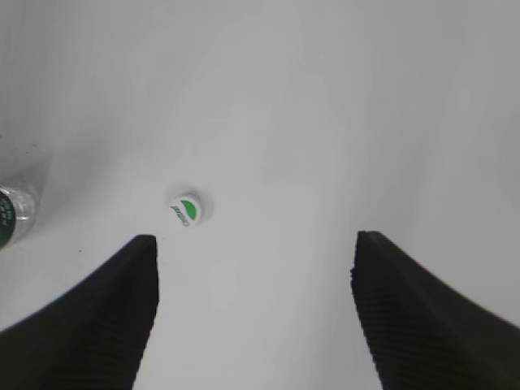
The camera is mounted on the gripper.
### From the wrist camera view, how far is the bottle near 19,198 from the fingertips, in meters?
0.322 meters

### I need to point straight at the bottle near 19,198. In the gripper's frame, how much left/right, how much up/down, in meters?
0.210 meters to the left, 0.091 meters down

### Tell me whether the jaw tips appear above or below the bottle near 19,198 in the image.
below

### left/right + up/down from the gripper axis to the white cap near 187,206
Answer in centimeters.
6.0 centimeters to the left, 9.8 centimeters down

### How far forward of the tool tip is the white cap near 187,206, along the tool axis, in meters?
0.221 meters

